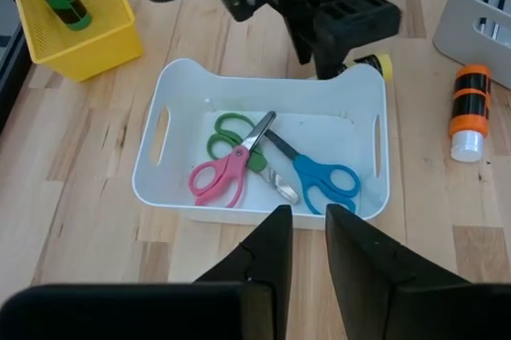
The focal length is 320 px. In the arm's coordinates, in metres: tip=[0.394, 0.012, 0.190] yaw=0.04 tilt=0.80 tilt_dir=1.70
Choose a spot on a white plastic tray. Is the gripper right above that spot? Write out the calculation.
White plastic tray: pixel (331, 122)
Where the gripper would land: (316, 282)
Error right in the image ≈ 0.023 m
Error up in the image ≈ 0.160 m
Image right, in the arm's axes = (cos(yaw), sin(yaw)) = (cos(0.04), sin(0.04)) = (0.999, 0.040)
Image up, in the arm's axes = (-sin(yaw), cos(yaw)) = (-0.040, 0.999)
Move = error right * image right + error up * image up = 0.023 * (0.999, 0.040) + 0.160 * (-0.040, 0.999) = (0.017, 0.161) m
Goal = tip + move = (0.394, 0.012) + (0.017, 0.161) = (0.411, 0.173) m
Distance to move = sqrt(0.017^2 + 0.161^2) = 0.162 m
Lined up (within 0.02 m)? 0.162 >= 0.02, so no
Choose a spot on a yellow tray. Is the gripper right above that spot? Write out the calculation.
Yellow tray: pixel (82, 52)
Where the gripper would land: (316, 282)
Error right in the image ≈ -0.242 m
Error up in the image ≈ 0.229 m
Image right, in the arm's axes = (cos(yaw), sin(yaw)) = (cos(0.04), sin(0.04)) = (0.999, 0.040)
Image up, in the arm's axes = (-sin(yaw), cos(yaw)) = (-0.040, 0.999)
Move = error right * image right + error up * image up = -0.242 * (0.999, 0.040) + 0.229 * (-0.040, 0.999) = (-0.251, 0.219) m
Goal = tip + move = (0.394, 0.012) + (-0.251, 0.219) = (0.143, 0.231) m
Distance to move = sqrt((-0.251)^2 + 0.219^2) = 0.333 m
Lined up (within 0.02 m)? 0.333 >= 0.02, so no
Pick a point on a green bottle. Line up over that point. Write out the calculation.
Green bottle: pixel (62, 7)
Where the gripper would land: (316, 282)
Error right in the image ≈ -0.292 m
Error up in the image ≈ 0.310 m
Image right, in the arm's axes = (cos(yaw), sin(yaw)) = (cos(0.04), sin(0.04)) = (0.999, 0.040)
Image up, in the arm's axes = (-sin(yaw), cos(yaw)) = (-0.040, 0.999)
Move = error right * image right + error up * image up = -0.292 * (0.999, 0.040) + 0.310 * (-0.040, 0.999) = (-0.304, 0.298) m
Goal = tip + move = (0.394, 0.012) + (-0.304, 0.298) = (0.090, 0.310) m
Distance to move = sqrt((-0.304)^2 + 0.298^2) = 0.426 m
Lined up already (within 0.02 m)? 0.426 >= 0.02, so no
